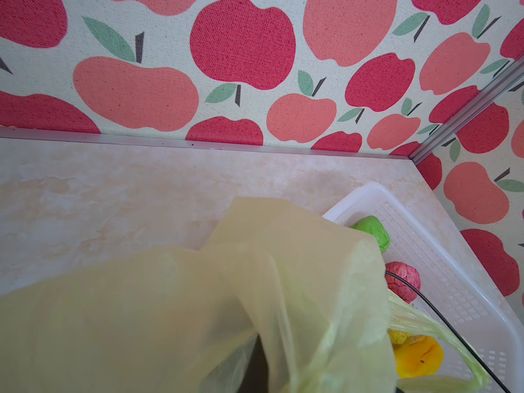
### Width across the pink fruit seen at (140, 97), please.
It measures about 118 mm.

### Checking: how far is the basket seen at (476, 317) from my camera right now?
402 mm from the camera.

### How far from the camera would you say the pink fruit seen at (140, 97) is?
Looks like 394 mm.

